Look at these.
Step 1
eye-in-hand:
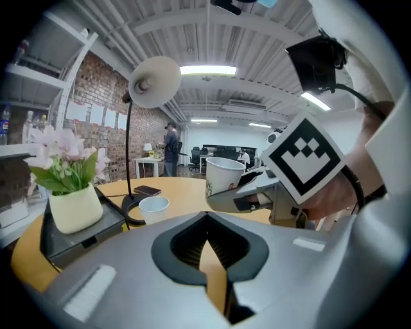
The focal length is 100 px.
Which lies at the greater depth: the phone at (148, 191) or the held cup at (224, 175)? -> the phone
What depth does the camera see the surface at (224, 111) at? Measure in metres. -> about 3.60 meters
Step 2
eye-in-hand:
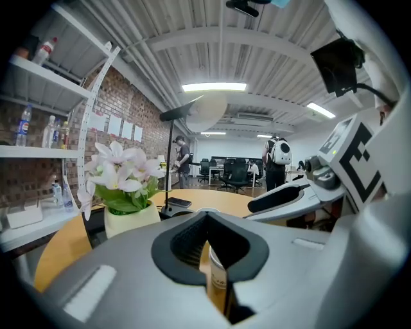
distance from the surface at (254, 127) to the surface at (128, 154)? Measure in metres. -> about 4.86 meters
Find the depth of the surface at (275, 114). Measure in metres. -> about 2.96 meters
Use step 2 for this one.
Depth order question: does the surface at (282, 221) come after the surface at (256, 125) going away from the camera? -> no
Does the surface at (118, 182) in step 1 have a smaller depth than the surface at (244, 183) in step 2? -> yes
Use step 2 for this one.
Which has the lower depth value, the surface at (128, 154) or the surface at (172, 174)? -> the surface at (128, 154)
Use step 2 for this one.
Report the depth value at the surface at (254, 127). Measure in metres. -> about 4.01 meters
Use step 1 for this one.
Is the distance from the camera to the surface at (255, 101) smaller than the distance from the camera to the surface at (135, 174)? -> no
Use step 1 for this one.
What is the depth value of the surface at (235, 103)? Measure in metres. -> about 2.87 meters
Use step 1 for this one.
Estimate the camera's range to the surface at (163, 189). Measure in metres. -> about 0.50 meters
